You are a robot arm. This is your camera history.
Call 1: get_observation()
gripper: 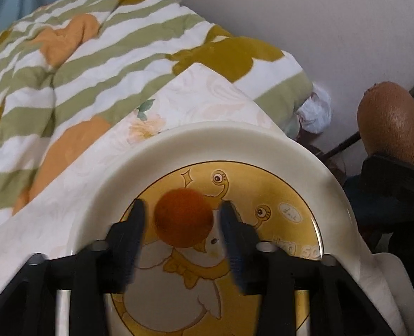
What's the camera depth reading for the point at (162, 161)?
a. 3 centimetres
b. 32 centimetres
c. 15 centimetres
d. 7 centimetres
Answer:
c.
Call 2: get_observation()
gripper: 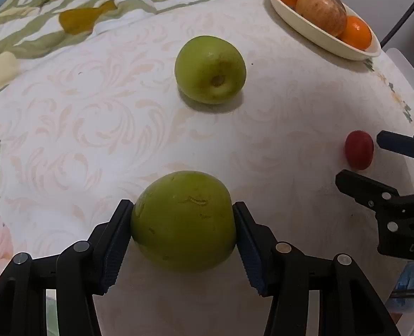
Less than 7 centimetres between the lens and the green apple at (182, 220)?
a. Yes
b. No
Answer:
b.
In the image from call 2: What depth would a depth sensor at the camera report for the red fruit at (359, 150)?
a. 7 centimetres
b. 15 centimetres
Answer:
b.
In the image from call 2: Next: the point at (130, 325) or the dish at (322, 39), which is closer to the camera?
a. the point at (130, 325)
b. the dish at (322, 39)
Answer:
a.
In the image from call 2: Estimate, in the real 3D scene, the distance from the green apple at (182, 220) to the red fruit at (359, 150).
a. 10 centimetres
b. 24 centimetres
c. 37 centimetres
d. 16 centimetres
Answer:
d.
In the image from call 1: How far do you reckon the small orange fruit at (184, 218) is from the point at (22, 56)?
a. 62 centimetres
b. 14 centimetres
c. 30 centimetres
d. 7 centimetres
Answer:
a.
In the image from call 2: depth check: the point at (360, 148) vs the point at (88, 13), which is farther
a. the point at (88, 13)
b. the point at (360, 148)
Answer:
a.
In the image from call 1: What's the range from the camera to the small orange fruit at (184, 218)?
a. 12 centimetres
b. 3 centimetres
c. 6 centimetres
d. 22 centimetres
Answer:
a.
